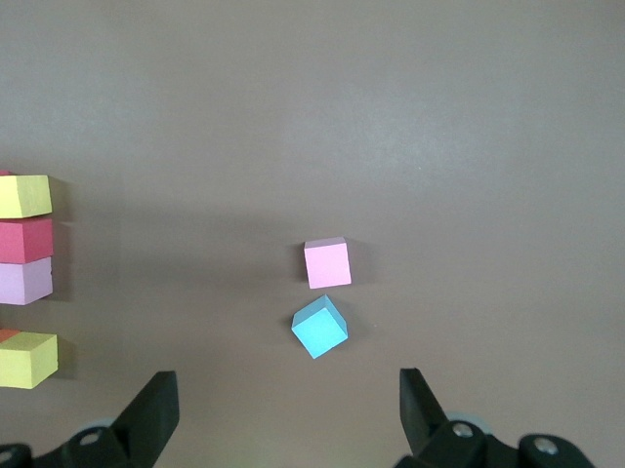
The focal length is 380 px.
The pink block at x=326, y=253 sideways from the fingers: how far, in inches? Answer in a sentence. The left/right displacement of the pink block at x=326, y=253 relative to the tool tip is 1.2in to the right.
